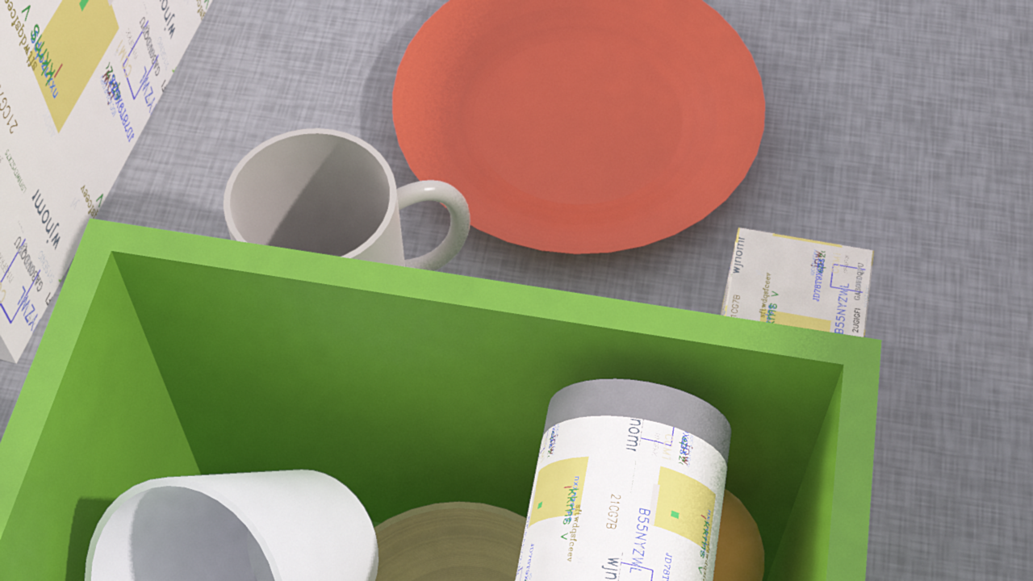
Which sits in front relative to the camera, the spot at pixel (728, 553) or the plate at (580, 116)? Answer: Going with the spot at pixel (728, 553).
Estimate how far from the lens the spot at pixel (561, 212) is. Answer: The camera is 33.7 in from the spot at pixel (561, 212).
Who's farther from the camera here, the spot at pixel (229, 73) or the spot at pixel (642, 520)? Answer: The spot at pixel (229, 73) is farther.
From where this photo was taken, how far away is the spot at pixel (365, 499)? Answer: Roughly 29.3 in.
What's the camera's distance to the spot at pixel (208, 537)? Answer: The depth is 24.8 in.
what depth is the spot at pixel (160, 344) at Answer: Looks like 25.5 in.
